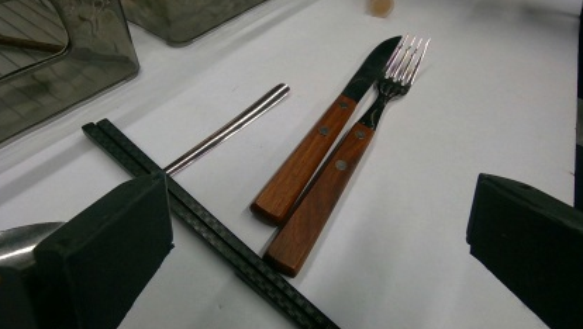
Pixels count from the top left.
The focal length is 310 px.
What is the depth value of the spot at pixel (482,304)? 13.3 centimetres
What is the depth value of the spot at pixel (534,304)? 6.7 centimetres
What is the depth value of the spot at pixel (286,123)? 18.6 centimetres
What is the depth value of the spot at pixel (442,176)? 17.6 centimetres
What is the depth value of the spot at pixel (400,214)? 15.6 centimetres
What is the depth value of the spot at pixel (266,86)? 20.4 centimetres
